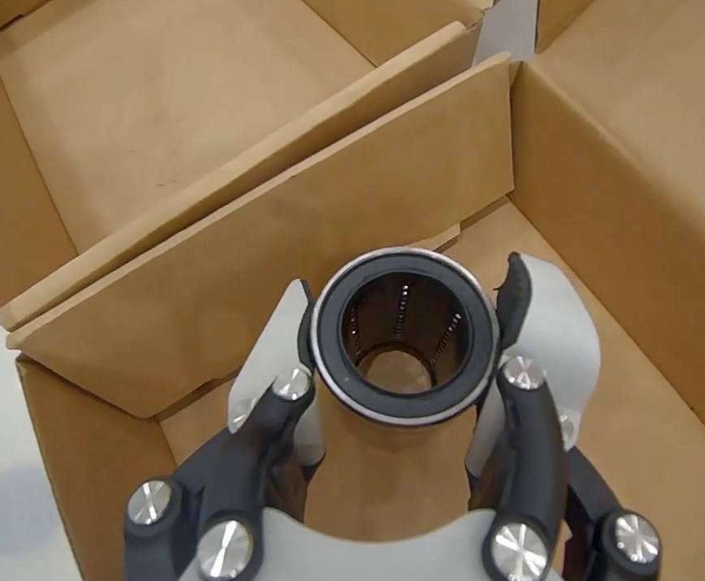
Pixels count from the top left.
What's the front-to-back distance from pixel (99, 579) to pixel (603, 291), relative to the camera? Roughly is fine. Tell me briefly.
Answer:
From the camera, pixel (603, 291) is more distant than pixel (99, 579) by 4 centimetres.
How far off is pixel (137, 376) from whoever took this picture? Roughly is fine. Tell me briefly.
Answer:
The estimated depth of pixel (137, 376) from the camera is 16 centimetres.
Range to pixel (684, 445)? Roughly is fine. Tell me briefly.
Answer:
The distance from the camera to pixel (684, 445) is 14 centimetres.
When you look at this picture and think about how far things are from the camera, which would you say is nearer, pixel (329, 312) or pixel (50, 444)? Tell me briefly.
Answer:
From the camera's viewpoint, the closer of pixel (329, 312) and pixel (50, 444) is pixel (329, 312).
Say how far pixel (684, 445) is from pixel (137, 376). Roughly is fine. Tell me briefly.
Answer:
Pixel (684, 445) and pixel (137, 376) sit about 22 centimetres from each other.
